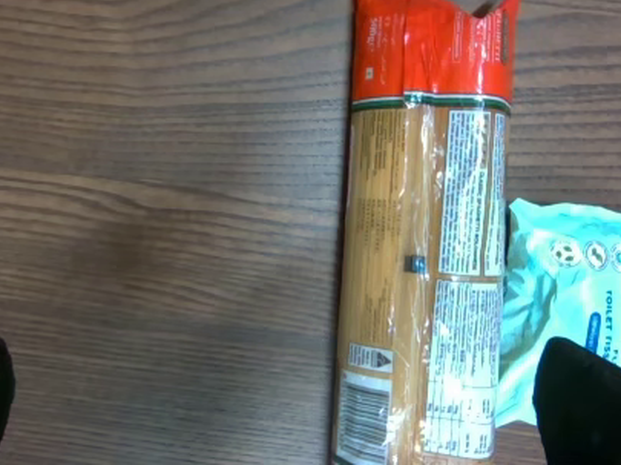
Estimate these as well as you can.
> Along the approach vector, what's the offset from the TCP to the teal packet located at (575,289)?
around 124 mm
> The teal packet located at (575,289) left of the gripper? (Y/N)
N
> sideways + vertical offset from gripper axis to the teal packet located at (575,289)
152 mm to the right, 76 mm down
